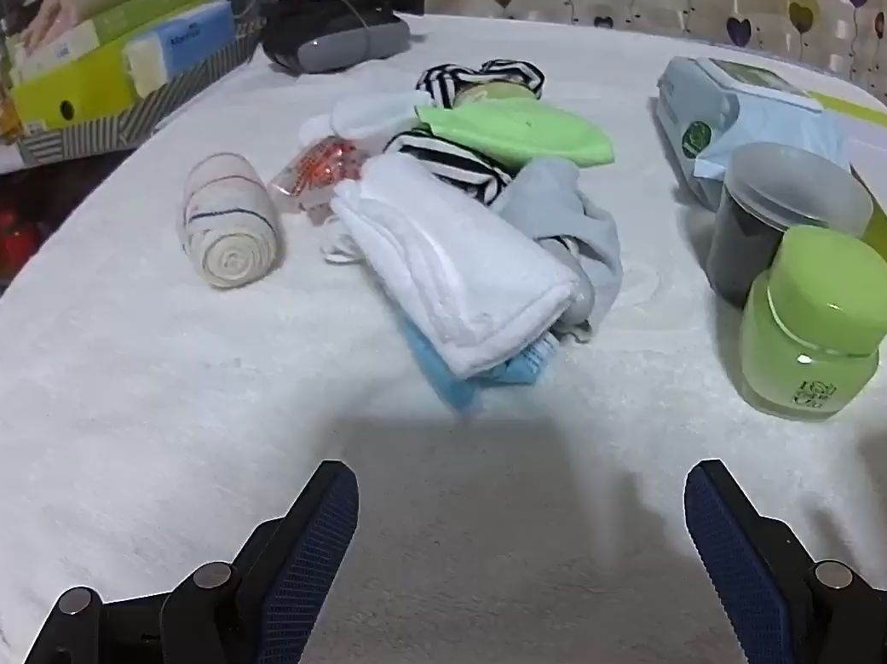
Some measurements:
What's the spatial distance between the white towel at pixel (483, 289) and the green jar at pixel (819, 316)?
1. 10.6 centimetres
2. 19.4 centimetres
3. 35.4 centimetres
4. 64.6 centimetres
1.
Give the depth of the green jar at pixel (819, 316) relative to the camera.
1. 21.1 centimetres
2. 14.8 centimetres
2.
Could a parallel gripper set to 2.6 centimetres close around the white towel at pixel (483, 289)?
1. No
2. Yes
1.
